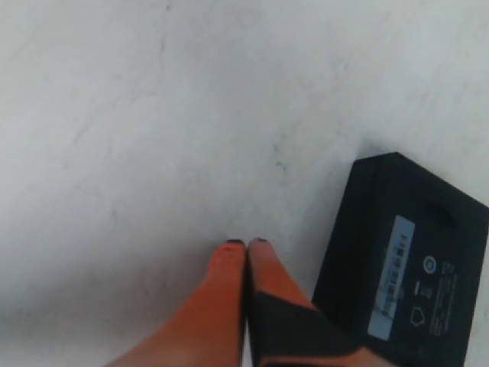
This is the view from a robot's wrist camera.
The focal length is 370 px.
finger-to-black network box at <398, 286> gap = 0.050 m
